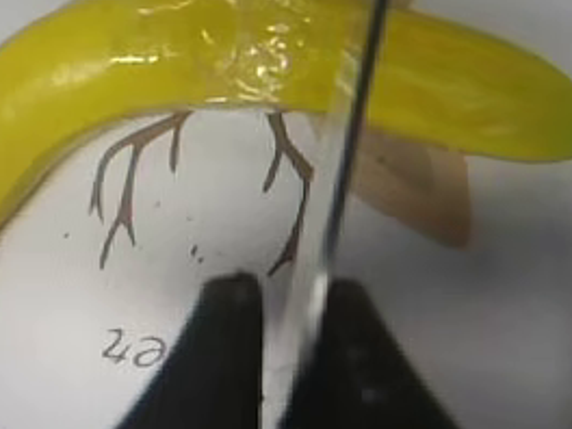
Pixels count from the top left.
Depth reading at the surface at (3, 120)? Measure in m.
approximately 0.259 meters

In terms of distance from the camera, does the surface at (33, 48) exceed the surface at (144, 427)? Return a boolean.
true

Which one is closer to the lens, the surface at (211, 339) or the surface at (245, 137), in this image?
the surface at (211, 339)

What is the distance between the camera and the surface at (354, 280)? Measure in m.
approximately 0.292 meters

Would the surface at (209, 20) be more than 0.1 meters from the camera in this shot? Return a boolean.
true

